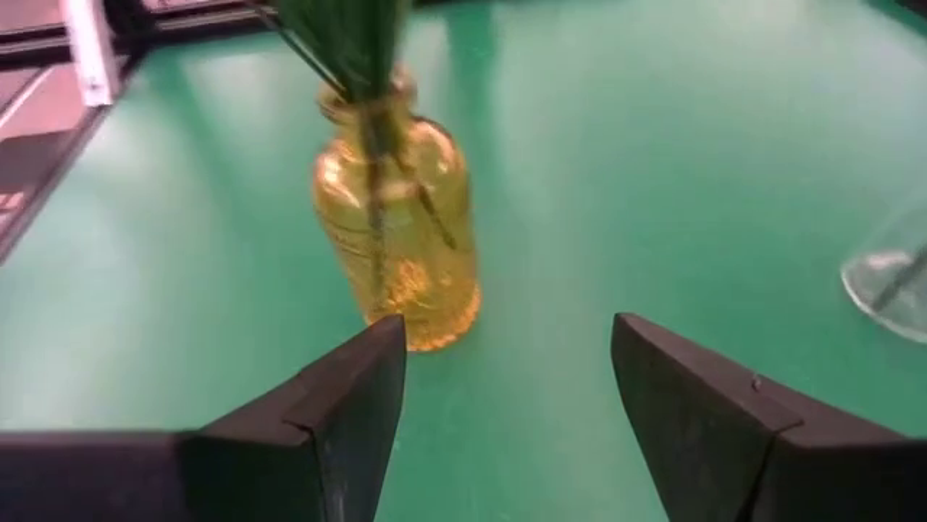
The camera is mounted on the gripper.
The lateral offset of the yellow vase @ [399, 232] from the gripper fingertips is three centimetres to the left.
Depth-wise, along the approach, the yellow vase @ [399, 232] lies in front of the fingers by seven centimetres.
